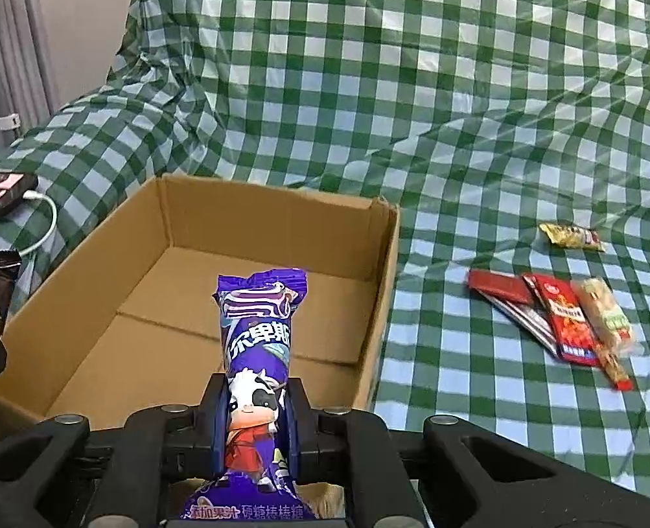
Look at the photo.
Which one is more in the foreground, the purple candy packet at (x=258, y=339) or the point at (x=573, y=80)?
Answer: purple candy packet at (x=258, y=339)
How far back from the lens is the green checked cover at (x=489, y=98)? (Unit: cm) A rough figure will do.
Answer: 69
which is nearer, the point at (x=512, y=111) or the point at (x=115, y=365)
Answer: point at (x=115, y=365)
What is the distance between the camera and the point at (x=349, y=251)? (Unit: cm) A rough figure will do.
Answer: 53
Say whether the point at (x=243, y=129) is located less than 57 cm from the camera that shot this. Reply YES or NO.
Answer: NO
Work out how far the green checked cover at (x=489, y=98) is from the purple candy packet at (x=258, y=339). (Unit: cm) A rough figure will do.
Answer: 68
